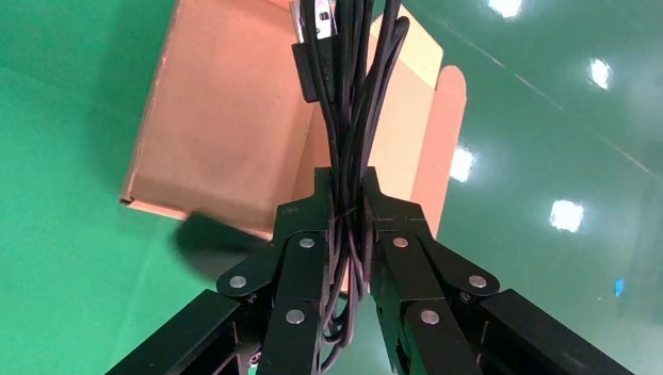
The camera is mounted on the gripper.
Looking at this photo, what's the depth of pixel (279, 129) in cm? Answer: About 43.2 centimetres
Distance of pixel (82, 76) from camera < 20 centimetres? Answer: No
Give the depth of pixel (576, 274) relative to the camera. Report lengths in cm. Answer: About 69.9 centimetres
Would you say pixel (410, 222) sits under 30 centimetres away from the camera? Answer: Yes
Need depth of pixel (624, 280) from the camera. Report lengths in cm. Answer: About 77.3 centimetres
